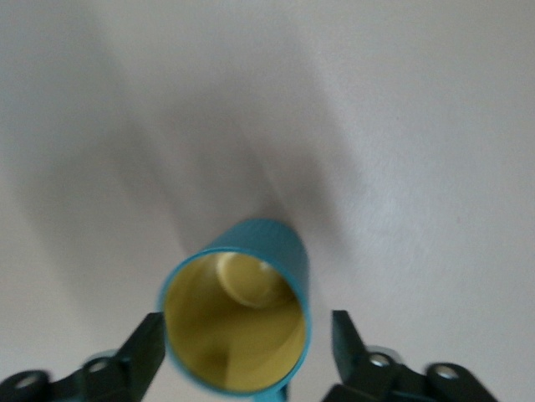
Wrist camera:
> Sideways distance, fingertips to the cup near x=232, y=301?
16 mm to the left
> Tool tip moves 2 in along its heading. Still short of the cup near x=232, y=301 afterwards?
Yes
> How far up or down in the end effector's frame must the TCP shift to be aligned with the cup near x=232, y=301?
23 mm down
